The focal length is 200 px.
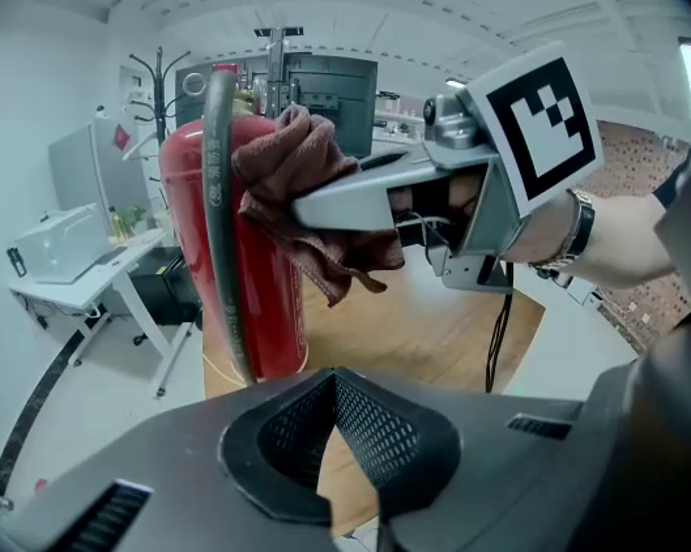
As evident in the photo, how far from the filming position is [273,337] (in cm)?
22.0

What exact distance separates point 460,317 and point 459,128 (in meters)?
0.532

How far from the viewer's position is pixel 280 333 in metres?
0.223

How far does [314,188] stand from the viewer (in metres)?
0.131

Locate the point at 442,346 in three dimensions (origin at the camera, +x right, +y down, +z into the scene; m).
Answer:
(0.228, 0.168, 0.434)

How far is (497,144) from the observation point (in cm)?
7.7

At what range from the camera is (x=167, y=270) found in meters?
0.974

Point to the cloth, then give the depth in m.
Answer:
(290,155), 0.118 m

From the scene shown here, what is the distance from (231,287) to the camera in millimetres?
110

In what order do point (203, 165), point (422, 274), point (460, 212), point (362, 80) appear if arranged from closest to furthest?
point (203, 165)
point (460, 212)
point (422, 274)
point (362, 80)

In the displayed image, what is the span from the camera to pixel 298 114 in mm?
113

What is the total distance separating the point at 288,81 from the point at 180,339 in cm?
167.2

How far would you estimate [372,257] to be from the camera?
0.535 feet

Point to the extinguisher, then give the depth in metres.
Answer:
[260, 261], 0.161 metres

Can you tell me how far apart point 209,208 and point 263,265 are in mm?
83

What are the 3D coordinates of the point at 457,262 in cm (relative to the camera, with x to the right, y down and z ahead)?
(8.5, -0.9, 13.9)

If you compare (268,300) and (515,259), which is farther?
(268,300)

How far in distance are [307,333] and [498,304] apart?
0.607m

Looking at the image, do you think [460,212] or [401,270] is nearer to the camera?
[460,212]
